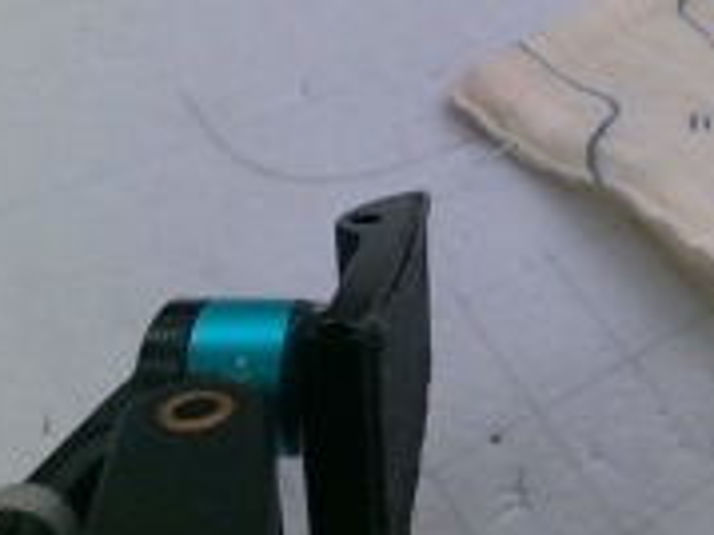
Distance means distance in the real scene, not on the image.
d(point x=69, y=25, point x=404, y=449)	0.146 m.
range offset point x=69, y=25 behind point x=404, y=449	0.111 m.
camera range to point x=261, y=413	0.071 m.
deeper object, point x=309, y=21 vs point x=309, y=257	Point x=309, y=21.
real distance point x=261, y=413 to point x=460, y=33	0.141 m.
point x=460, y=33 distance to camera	0.192 m.
